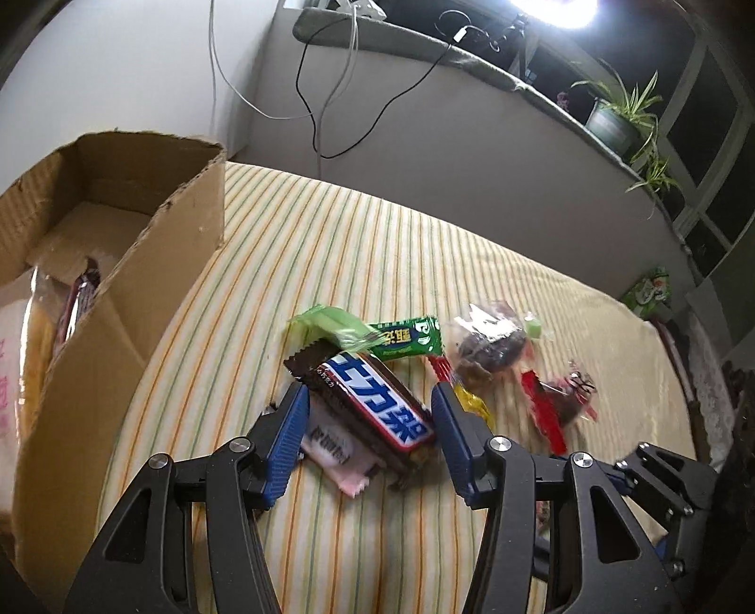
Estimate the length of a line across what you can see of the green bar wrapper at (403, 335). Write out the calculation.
Real span ≈ 1.9 cm
Endpoints: (402, 320), (406, 357)
Span in the image = √((406 − 402)² + (357 − 320)²) = 37 px
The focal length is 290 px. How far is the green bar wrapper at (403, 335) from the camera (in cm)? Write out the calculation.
Depth = focal length × real span ÷ span in the image = 290 × 1.9 ÷ 37 = 14.9 cm
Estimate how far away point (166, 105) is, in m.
0.212
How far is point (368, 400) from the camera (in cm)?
11.4
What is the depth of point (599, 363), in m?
0.214
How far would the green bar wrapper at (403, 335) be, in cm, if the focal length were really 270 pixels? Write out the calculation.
Depth = focal length × real span ÷ span in the image = 270 × 1.9 ÷ 37 = 13.9 cm
